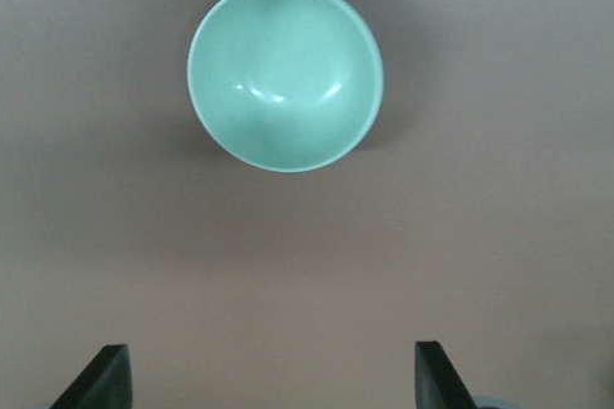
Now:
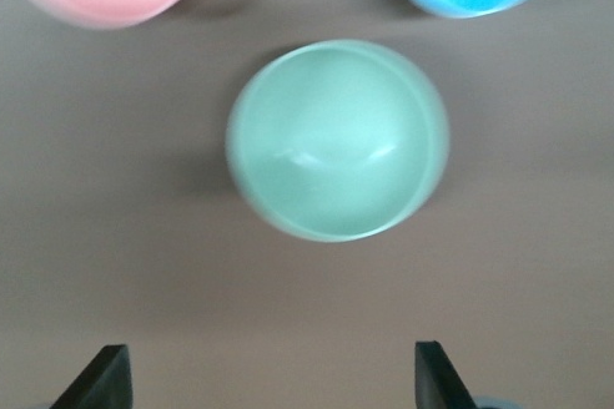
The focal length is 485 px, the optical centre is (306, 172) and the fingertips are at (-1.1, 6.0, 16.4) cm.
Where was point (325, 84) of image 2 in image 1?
[274, 21]
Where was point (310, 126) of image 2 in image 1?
[262, 63]
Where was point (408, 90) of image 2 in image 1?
[350, 26]
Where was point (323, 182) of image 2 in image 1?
[279, 118]
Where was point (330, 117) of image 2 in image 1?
[282, 55]
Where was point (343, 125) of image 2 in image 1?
[294, 61]
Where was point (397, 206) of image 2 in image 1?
[347, 138]
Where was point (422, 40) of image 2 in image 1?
out of view
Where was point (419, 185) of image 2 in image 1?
[367, 117]
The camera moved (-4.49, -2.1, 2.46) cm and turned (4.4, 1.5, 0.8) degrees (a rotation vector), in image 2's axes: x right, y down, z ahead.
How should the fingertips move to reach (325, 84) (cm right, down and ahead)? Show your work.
Same point in image 1: (274, 21)
Lens distortion: small
Corrected for the turn = (274, 21) rotated by (-4.4, -1.5, -0.8) degrees = (260, 61)
Shift in x = 260 - 325 = -65 px
Pixels from centre = 260 - 306 = -46 px
Depth = (focal length * move right - pixels from centre * move ahead) / shift = (485 * (-4.49) - (-46) * 2.46) / (-65) = (-2177.65 - (-113.16)) / (-65) = -2064.49 / (-65) = 31.8 cm
Right of the camera = (x - centre x) * depth / focal length = (325 - 306) * 31.8 / 485 = 1.2 cm
Down from the camera = (y - centre y) * depth / focal length = (84 - 172) * 31.8 / 485 = -5.8 cm
From the fingertips = (right, down, depth) - fingertips = (1.2, -5.8, 31.8) - (-1.1, 6.0, 16.4) = (2.3, -11.8, 15.4) cm
Between the fingers? no
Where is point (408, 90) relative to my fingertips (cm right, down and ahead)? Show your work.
Same point in image 1: (350, 26)
Lens distortion: small
Corrected for the turn = (350, 26) rotated by (-4.4, -1.5, -0.8) degrees = (335, 66)
Shift in x = 335 - 408 = -73 px
Pixels from centre = 335 - 306 = 29 px
Depth = (focal length * move right - pixels from centre * move ahead) / shift = (485 * (-4.49) - 29 * 2.46) / (-73) = (-2177.65 - 71.34) / (-73) = -2248.99 / (-73) = 30.8 cm
Right of the camera = (x - centre x) * depth / focal length = (408 - 306) * 30.8 / 485 = 6.5 cm
Down from the camera = (y - centre y) * depth / focal length = (90 - 172) * 30.8 / 485 = -5.2 cm
From the fingertips = (right, down, depth) - fingertips = (6.5, -5.2, 30.8) - (-1.1, 6.0, 16.4) = (7.6, -11.2, 14.4) cm
Between the fingers? no
